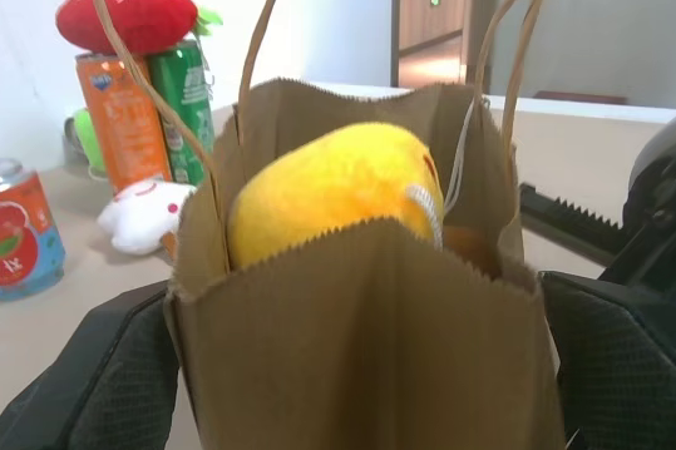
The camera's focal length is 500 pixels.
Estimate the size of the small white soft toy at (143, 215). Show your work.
True size ≈ 7.4 cm
Opposite edges: (113, 246), (176, 183)
Size in the image = √((176 − 113)² + (246 − 183)²) = 89 px
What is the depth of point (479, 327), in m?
0.076
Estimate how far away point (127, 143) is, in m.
0.419
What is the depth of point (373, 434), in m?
0.095
